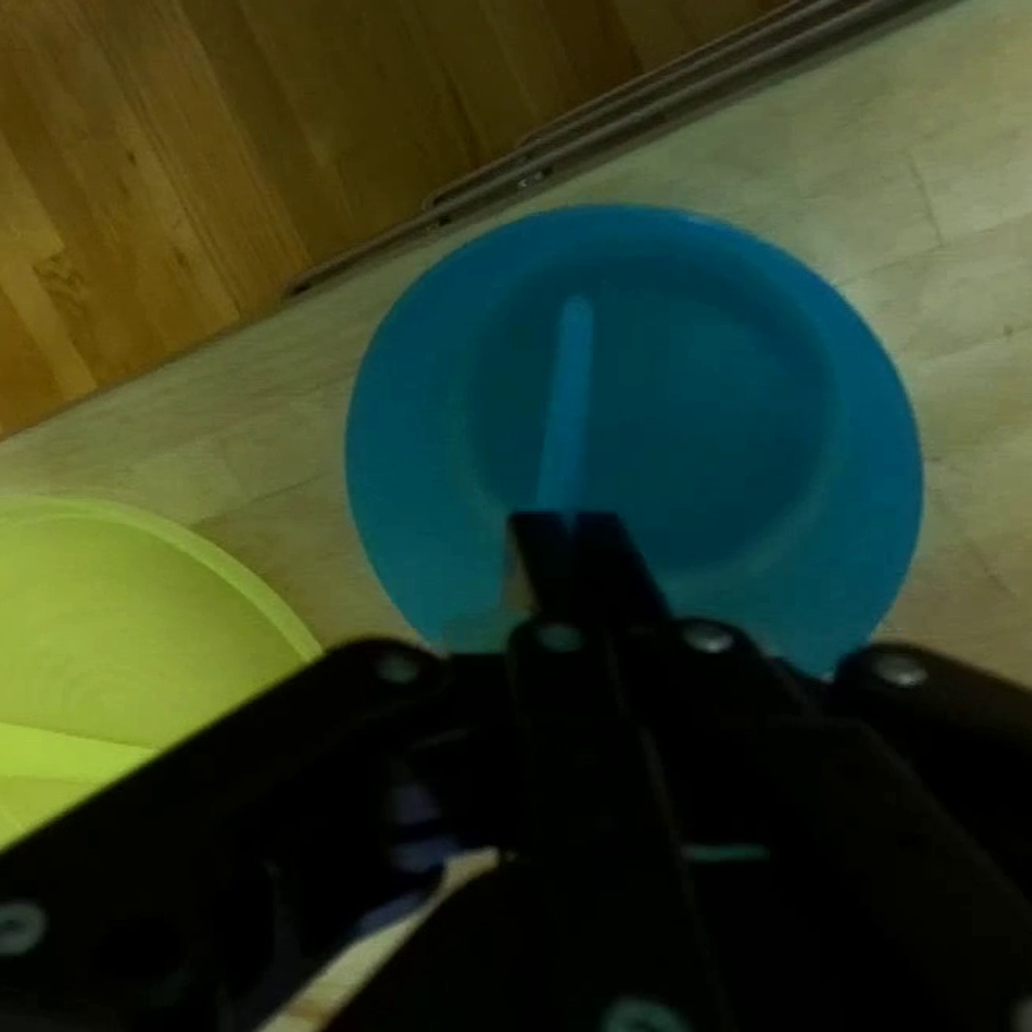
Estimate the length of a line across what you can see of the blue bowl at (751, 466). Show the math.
Actual span ≈ 11.4 cm
Edge pixels: (350, 408), (918, 455)
Span in the image = √((918 - 350)² + (455 - 408)²) = 570 px
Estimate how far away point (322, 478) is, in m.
0.320
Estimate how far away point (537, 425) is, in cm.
29.2
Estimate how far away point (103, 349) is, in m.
1.427
